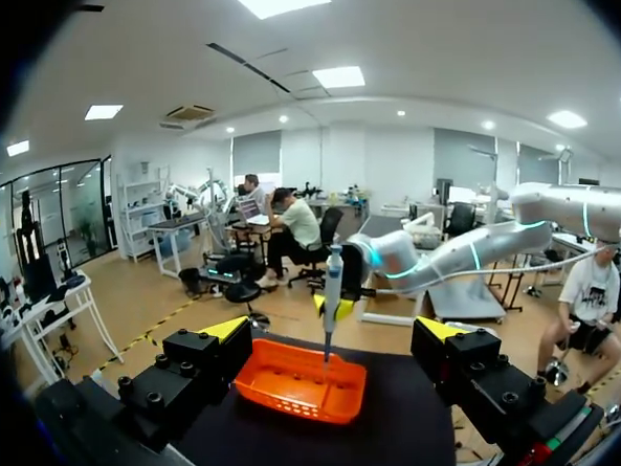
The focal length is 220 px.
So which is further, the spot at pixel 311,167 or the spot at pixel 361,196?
the spot at pixel 311,167
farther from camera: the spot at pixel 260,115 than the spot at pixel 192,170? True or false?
false
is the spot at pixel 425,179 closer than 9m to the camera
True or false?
true
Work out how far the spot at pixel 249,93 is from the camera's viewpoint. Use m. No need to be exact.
2.9m
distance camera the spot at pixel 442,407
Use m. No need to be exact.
0.3m
